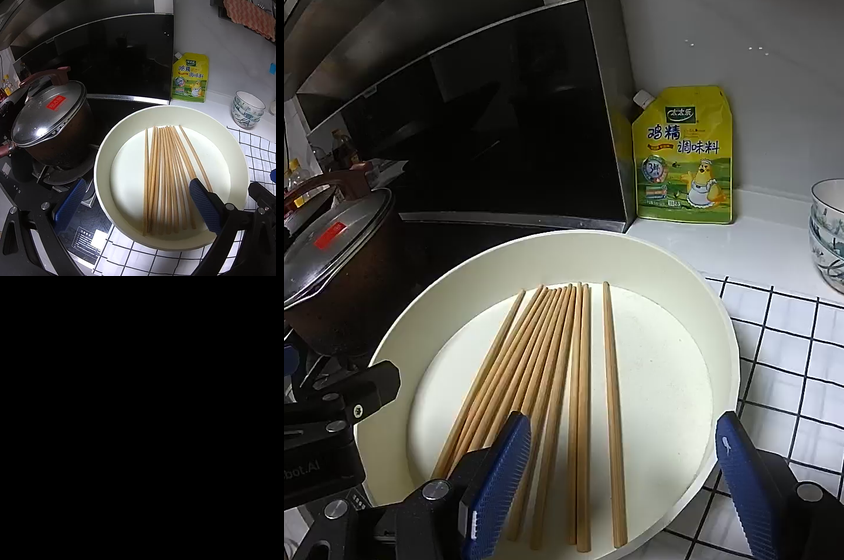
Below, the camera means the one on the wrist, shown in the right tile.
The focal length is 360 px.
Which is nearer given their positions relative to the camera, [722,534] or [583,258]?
[722,534]

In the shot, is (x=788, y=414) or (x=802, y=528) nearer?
(x=802, y=528)

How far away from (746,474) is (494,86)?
18.72 inches

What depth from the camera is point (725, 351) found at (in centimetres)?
20.9

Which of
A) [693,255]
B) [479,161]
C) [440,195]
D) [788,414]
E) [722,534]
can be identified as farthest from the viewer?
[440,195]

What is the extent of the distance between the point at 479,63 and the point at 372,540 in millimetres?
485

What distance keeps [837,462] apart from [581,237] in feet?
0.953

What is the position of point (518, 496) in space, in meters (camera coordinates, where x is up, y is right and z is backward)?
(-0.146, -0.036, -0.215)

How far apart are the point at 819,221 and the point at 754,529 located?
31.0 centimetres

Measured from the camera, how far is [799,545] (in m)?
0.048

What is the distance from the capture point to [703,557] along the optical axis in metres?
0.169

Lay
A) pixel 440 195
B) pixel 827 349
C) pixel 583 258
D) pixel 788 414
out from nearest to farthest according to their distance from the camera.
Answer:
pixel 788 414
pixel 827 349
pixel 583 258
pixel 440 195

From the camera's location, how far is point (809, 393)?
0.755 ft

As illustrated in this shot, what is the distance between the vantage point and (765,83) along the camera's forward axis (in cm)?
31.7

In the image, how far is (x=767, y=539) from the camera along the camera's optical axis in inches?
2.20

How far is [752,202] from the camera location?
41.1 centimetres

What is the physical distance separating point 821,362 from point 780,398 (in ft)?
0.179

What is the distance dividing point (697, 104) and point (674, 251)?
0.609ft

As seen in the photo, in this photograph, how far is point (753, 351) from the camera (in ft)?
0.901

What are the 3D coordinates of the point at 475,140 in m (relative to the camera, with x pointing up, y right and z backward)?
(0.208, -0.136, -0.497)

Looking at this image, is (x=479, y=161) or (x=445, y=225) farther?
(x=445, y=225)

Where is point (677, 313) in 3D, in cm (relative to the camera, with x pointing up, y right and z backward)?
(-2.7, 9.5, -29.1)

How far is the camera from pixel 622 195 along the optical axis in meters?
0.436
